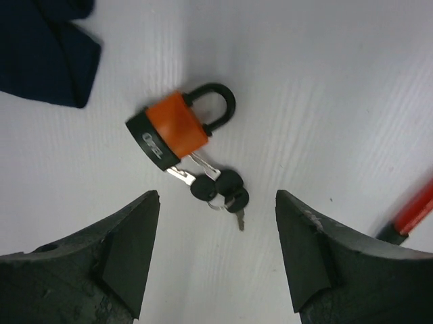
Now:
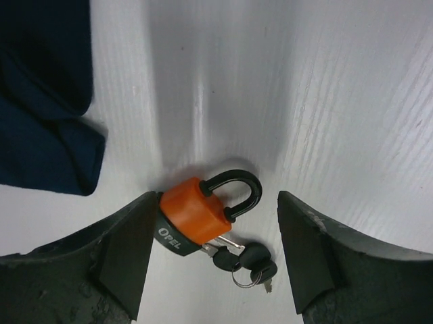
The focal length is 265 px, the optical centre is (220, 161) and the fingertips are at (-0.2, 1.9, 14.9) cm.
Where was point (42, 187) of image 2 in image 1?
[38, 97]
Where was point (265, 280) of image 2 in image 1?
[237, 210]
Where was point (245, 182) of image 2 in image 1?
[222, 95]
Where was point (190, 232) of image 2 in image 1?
[172, 143]
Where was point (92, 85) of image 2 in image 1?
out of view
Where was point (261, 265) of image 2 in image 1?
[234, 190]
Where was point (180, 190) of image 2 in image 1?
[165, 100]
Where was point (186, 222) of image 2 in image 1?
[169, 132]
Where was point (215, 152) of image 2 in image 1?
[197, 69]
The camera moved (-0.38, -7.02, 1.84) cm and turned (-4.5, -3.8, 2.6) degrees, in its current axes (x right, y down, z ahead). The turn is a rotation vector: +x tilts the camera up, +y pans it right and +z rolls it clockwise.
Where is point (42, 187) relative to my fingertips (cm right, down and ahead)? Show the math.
In image 1: (38, 97)
Lens distortion: small
Corrected for the turn = (38, 97) rotated by (4.5, 3.8, -2.6) degrees = (56, 86)
Shift in y = 86 - 187 = -101 px
Pixels from centre = 86 - 161 = -75 px
Depth = (focal length * move down - pixels from centre * move ahead) / shift = (265 * (-7.02) - (-75) * 1.84) / (-101) = (-1860.3 - (-138)) / (-101) = -1722.3 / (-101) = 17.1 cm
Right of the camera ≈ -11.7 cm
Down from the camera ≈ 1.7 cm
Offset = (right, down, depth) - fingertips = (-11.7, 1.7, 17.1) - (-0.2, 1.9, 14.9) = (-11.5, -0.2, 2.2) cm
Between the fingers? no
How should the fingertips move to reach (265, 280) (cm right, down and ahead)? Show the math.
In image 1: (237, 210)
Lens distortion: small
Corrected for the turn = (237, 210) rotated by (4.5, 3.8, -2.6) degrees = (256, 188)
Shift in y = 188 - 280 = -92 px
Pixels from centre = 188 - 161 = 27 px
Depth = (focal length * move down - pixels from centre * move ahead) / shift = (265 * (-7.02) - 27 * 1.84) / (-92) = (-1860.3 - 49.68) / (-92) = -1909.98 / (-92) = 20.8 cm
Right of the camera = (x - centre x) * depth / focal length = (265 - 220) * 20.8 / 265 = 3.5 cm
Down from the camera = (y - centre y) * depth / focal length = (280 - 161) * 20.8 / 265 = 9.3 cm
Offset = (right, down, depth) - fingertips = (3.5, 9.3, 20.8) - (-0.2, 1.9, 14.9) = (3.7, 7.4, 5.9) cm
Between the fingers? no
